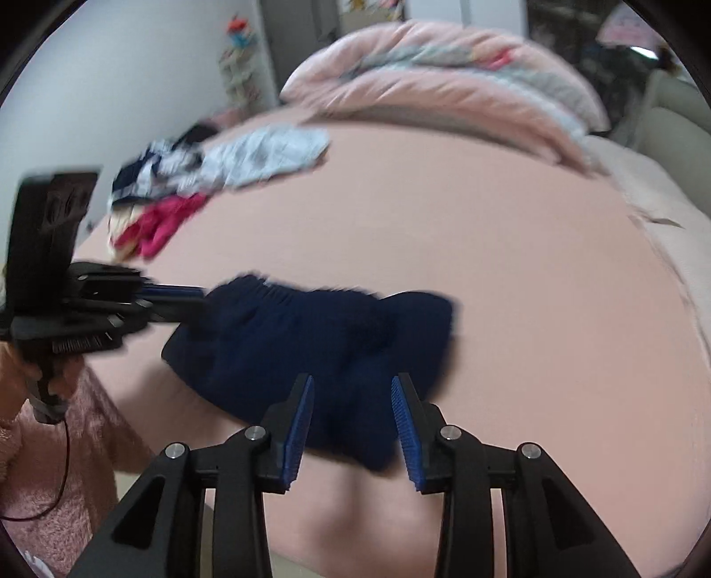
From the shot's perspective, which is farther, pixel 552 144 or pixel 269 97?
pixel 269 97

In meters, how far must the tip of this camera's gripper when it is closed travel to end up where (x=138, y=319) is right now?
0.149

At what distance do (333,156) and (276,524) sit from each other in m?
0.628

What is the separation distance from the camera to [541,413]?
0.179m

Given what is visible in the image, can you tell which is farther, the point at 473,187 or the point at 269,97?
the point at 269,97

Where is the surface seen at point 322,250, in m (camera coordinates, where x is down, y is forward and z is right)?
(-0.071, 0.330, -0.039)

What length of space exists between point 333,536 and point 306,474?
0.053 m

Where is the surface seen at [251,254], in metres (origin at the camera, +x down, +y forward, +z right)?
(-0.074, 0.345, -0.138)

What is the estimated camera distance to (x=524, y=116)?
45.1 centimetres

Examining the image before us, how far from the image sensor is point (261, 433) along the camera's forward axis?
0.264ft

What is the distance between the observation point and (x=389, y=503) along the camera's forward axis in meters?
0.158

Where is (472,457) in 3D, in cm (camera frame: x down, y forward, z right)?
(4.3, 6.7, 3.4)

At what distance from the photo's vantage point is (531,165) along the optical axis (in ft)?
1.544

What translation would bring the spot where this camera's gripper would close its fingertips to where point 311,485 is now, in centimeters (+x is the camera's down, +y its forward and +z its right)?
(9.3, 4.2, -3.3)

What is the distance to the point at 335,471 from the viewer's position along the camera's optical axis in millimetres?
177

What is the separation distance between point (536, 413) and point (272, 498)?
0.220 m

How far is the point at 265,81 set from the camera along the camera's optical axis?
6.541 ft

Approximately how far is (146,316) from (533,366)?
0.308m

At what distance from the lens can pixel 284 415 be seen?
3.69 inches

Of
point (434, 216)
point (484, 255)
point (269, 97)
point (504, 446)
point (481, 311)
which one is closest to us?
point (504, 446)

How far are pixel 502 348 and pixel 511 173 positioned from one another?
0.418 meters

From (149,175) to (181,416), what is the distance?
0.487 metres

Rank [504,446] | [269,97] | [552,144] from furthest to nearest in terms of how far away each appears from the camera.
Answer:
[269,97] > [552,144] > [504,446]

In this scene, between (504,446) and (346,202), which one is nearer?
(504,446)

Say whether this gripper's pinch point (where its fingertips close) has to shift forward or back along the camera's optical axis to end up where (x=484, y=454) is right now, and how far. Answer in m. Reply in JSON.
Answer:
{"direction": "back", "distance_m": 0.061}

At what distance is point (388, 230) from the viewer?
0.344m

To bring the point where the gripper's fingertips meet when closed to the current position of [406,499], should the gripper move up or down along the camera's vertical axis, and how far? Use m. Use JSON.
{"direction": "down", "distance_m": 0.096}
